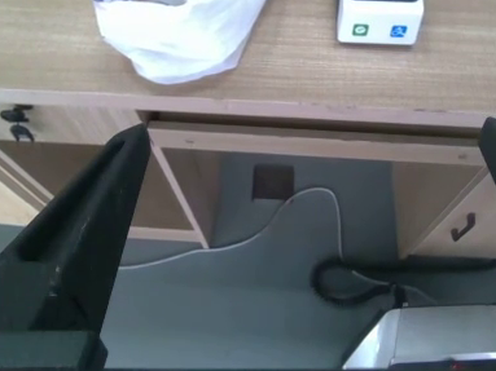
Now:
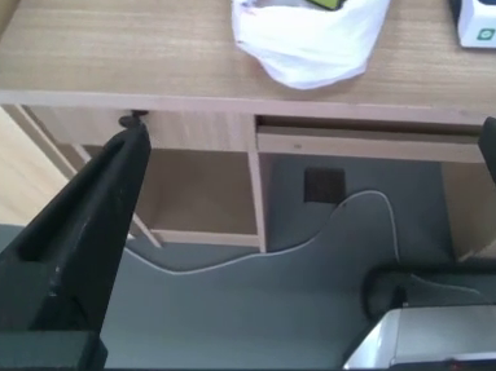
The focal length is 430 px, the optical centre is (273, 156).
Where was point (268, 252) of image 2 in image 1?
[212, 248]
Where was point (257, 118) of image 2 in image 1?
[144, 113]
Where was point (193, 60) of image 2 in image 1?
[71, 54]
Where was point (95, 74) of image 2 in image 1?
out of view
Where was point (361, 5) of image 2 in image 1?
[212, 0]
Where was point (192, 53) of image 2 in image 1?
[70, 48]
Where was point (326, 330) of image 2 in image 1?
[264, 325]
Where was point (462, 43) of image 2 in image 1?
[339, 38]
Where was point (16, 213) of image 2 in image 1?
out of view
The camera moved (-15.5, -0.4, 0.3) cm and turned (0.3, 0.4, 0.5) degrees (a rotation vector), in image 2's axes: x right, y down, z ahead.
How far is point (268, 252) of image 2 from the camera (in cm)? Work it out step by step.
Same point in image 1: (212, 248)
Lens distortion: small
Without the rotation = (212, 248) rotated by (-0.3, -0.4, -0.5) degrees = (210, 251)
Disparity in x = 210 - 268 = -58 px
Pixels from centre = 210 - 273 = -63 px
Depth = (focal length * move right - pixels from centre * move ahead) / disparity = (430 * (-15.5) - (-63) * 0.3) / (-58) = (-6665 - (-18.9)) / (-58) = -6646.1 / (-58) = 114.6 cm
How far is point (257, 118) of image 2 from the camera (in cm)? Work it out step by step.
Same point in image 1: (144, 113)
Lens distortion: small
Without the rotation = (144, 113) rotated by (-0.3, -0.4, -0.5) degrees = (140, 116)
Disparity in x = 140 - 257 = -117 px
Pixels from centre = 140 - 273 = -133 px
Depth = (focal length * move right - pixels from centre * move ahead) / disparity = (430 * (-15.5) - (-133) * 0.3) / (-117) = (-6665 - (-39.9)) / (-117) = -6625.1 / (-117) = 56.6 cm
